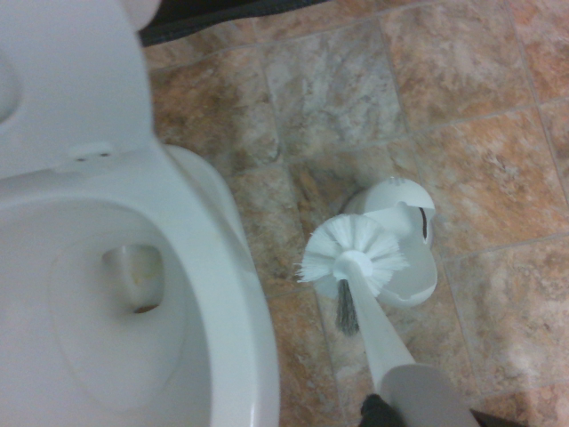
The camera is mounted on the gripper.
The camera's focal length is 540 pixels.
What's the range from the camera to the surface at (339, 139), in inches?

31.7 inches

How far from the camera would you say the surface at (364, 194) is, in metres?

0.723 metres

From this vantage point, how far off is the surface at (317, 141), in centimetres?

80.7 centimetres

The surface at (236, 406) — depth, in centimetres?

40.7 centimetres

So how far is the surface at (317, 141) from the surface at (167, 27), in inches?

11.7 inches

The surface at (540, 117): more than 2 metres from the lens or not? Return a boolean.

false

